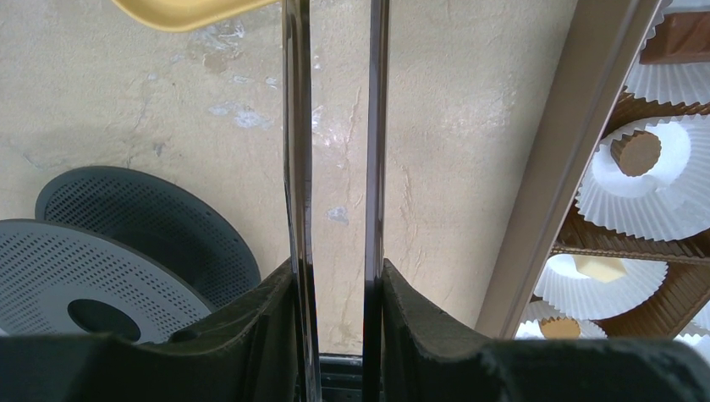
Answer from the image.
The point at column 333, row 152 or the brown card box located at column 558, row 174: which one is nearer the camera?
The brown card box located at column 558, row 174
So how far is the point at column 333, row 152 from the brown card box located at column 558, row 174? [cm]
Around 13.0 centimeters
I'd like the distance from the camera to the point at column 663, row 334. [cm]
Around 23.1 centimeters
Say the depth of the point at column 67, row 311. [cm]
Around 27.2 centimeters
